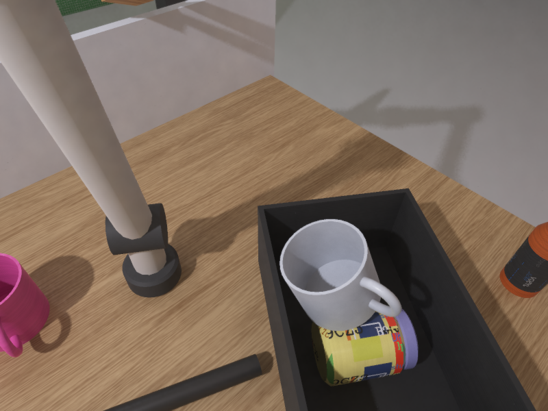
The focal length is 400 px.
which one closer to camera, the mug near (330,267) or pixel (197,240)?
mug near (330,267)

Find the distance between pixel (197,240) and the jar near (366,349). (Unit: m)
0.299

how far away is pixel (338,215) from the mug near (330,267)
(Unit: m)
0.081

